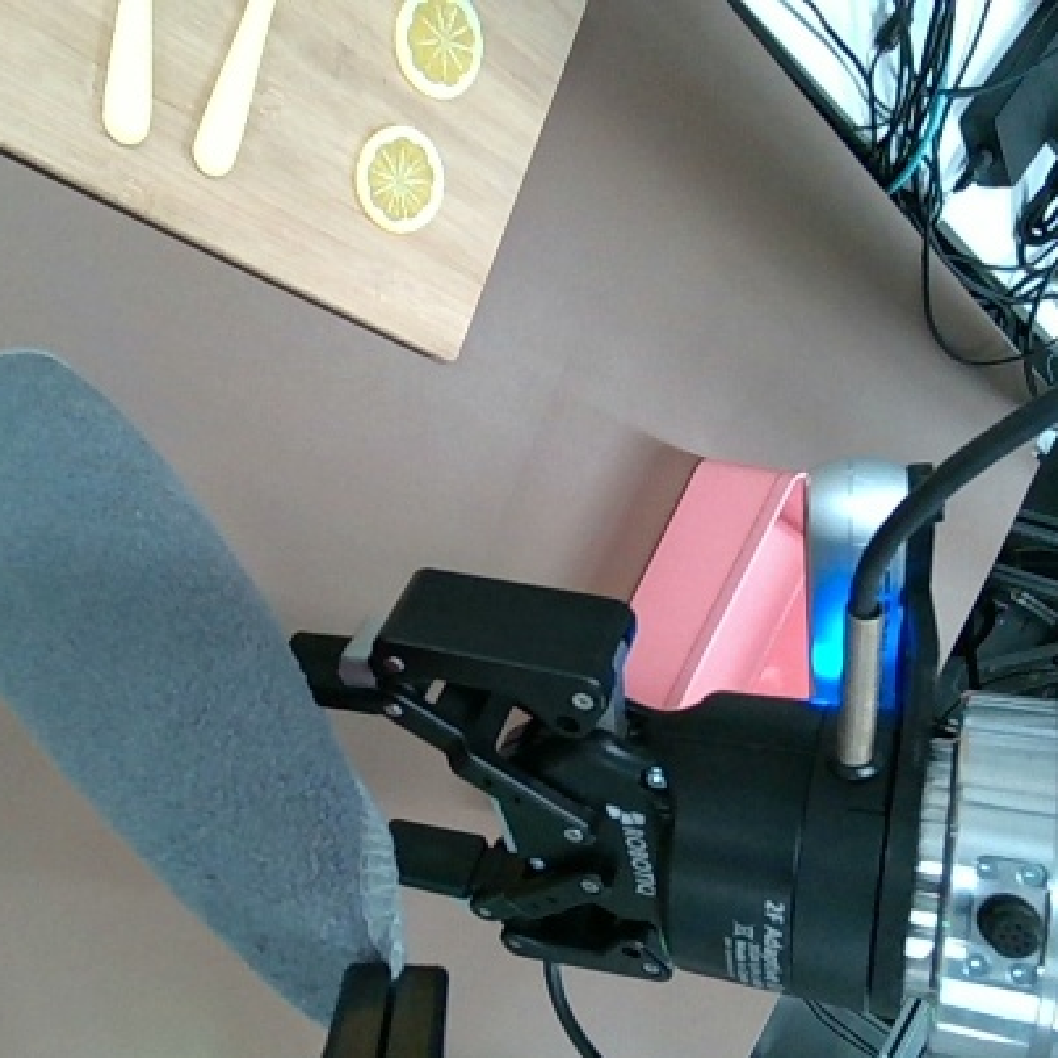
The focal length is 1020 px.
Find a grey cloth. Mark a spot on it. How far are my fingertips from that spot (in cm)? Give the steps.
Where the fingertips would meet: at (393, 1026), depth ≈ 16.4 cm
Grey cloth: at (106, 660), depth ≈ 17.7 cm
Ahead = object depth − fingertip depth = 17.7 − 16.4 = 1.3 cm
Right of the fingertips ≈ -5.1 cm
Down from the fingertips ≈ -5.9 cm
Total distance = √(ahead² + right² + down²) = √(1.3² + (-5.1)² + (-5.9)²) = 7.9 cm
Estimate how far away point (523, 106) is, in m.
0.638
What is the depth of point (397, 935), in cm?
16.7
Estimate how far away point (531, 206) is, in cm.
68.2
